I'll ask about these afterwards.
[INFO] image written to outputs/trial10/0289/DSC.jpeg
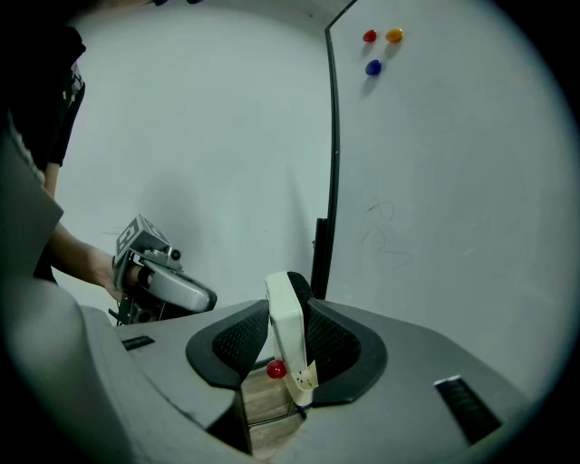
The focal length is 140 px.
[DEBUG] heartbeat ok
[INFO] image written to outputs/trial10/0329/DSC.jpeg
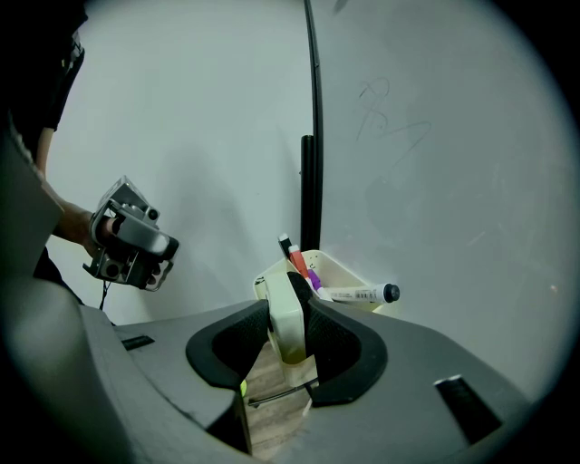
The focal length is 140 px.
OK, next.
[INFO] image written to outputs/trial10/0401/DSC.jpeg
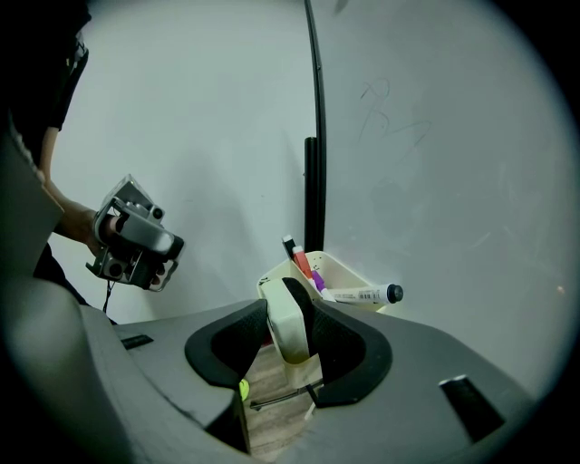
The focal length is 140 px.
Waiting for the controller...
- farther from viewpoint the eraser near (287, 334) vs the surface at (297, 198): the surface at (297, 198)
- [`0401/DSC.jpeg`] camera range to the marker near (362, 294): 11.3 centimeters
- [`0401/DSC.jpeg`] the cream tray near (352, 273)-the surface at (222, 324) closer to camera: the surface at (222, 324)
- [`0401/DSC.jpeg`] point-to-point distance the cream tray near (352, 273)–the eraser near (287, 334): 9.3 centimeters
